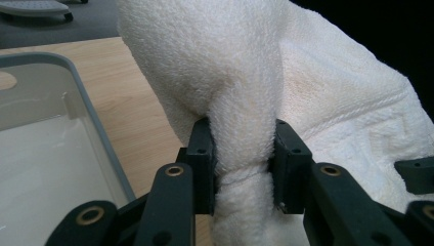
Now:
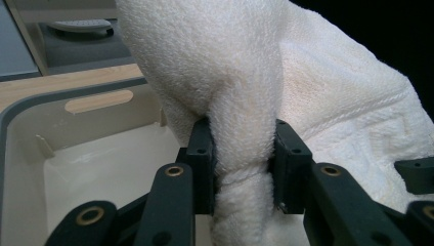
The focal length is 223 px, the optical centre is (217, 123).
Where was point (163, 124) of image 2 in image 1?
[74, 116]
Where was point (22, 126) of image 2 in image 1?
out of view
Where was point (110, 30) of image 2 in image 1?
[68, 15]
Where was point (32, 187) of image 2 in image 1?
out of view
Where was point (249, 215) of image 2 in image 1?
moved
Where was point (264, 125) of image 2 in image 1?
moved
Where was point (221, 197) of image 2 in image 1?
moved
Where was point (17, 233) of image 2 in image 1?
out of view
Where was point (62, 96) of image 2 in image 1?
out of view
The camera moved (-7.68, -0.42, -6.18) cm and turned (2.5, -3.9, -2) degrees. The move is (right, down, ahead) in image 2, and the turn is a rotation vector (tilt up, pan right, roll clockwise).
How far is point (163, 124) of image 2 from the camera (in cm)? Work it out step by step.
Same point in image 1: (74, 116)
Lens distortion: small
Without the rotation = (74, 116) rotated by (-2.5, 3.9, 2) degrees = (95, 121)
Parallax in x = 95 - 163 = -68 px
Pixels from centre = 95 - 217 = -122 px
Depth = (focal length * move right - pixels from centre * move ahead) / parallax = (223 * (-7.68) - (-122) * (-6.18)) / (-68) = (-1712.64 - 753.96) / (-68) = -2466.6 / (-68) = 36.3 cm
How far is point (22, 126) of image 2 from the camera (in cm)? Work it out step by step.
Same point in image 1: out of view, so can't triangulate
Depth: about 24.8 cm
